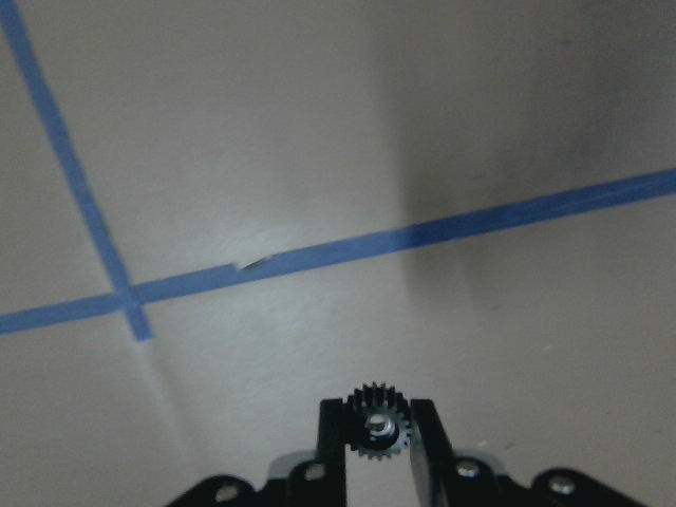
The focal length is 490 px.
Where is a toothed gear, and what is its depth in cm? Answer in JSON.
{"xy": [381, 412], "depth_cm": 14.5}
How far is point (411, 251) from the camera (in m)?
0.203
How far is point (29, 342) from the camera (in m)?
0.236
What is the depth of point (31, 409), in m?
0.249
